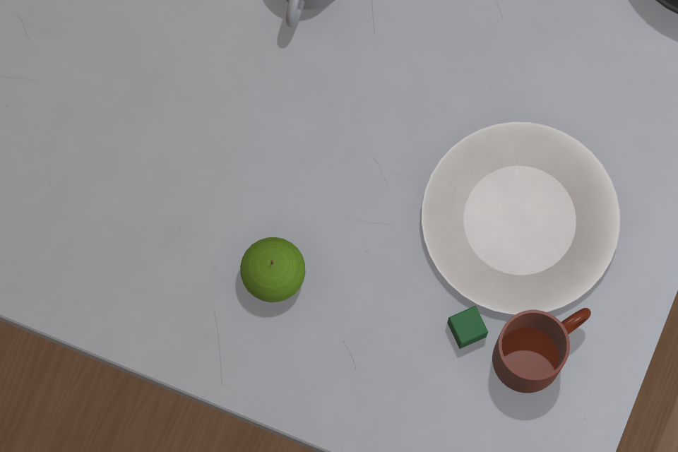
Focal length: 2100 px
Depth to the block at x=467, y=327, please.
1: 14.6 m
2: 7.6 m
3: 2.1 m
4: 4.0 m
3: 2.1 m
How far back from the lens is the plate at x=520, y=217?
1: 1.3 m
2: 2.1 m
2: 2.1 m
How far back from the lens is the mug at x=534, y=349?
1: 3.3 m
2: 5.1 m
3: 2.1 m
3: 2.1 m
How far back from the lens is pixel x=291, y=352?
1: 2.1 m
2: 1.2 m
1: 2.1 m
